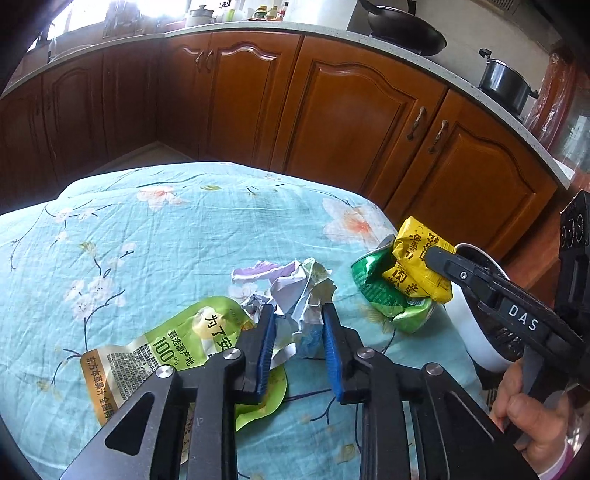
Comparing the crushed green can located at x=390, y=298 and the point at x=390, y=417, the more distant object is the crushed green can located at x=390, y=298.
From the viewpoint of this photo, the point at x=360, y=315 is 194 millimetres away.
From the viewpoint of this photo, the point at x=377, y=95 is 424 millimetres away.
